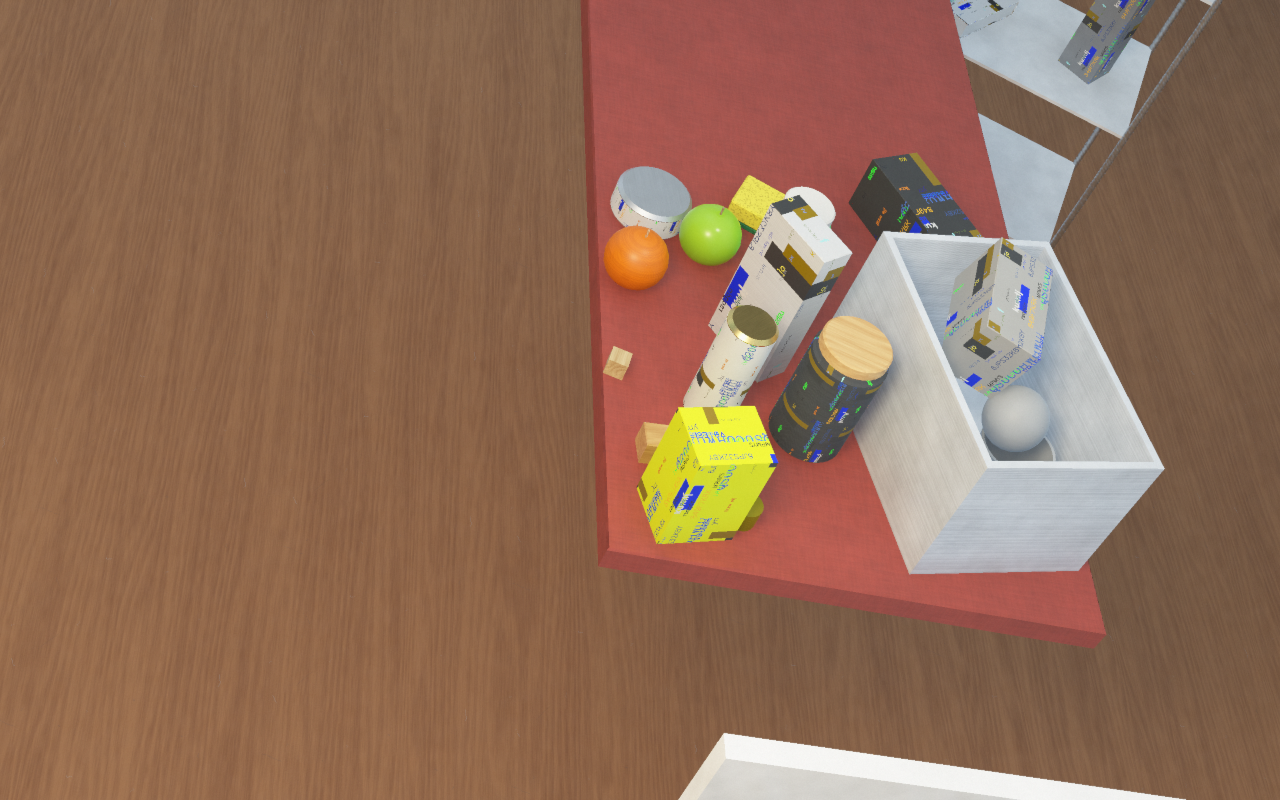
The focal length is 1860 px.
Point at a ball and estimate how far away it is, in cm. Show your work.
Location: (1015, 419)
Opposite edges: (999, 393), (1033, 446)
Apparent size = sqrt((1033 - 999)**2 + (446 - 393)**2) = 63 px
Physical size ~ 6.2 cm
Depth = focal length * physical size / apparent size = 1860 * 6.2 / 63 = 183.0 cm
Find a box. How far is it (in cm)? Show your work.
Location: (997, 318)
Opposite edges: (983, 394), (1011, 243)
Apparent size = sqrt((1011 - 983)**2 + (394 - 243)**2) = 154 px
Physical size ~ 15.3 cm
Depth = focal length * physical size / apparent size = 1860 * 15.3 / 154 = 184.8 cm
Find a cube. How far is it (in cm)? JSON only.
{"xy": [617, 363], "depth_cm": 184.7}
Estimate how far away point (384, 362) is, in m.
2.99
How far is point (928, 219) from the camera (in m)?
2.08
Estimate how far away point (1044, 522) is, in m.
1.80
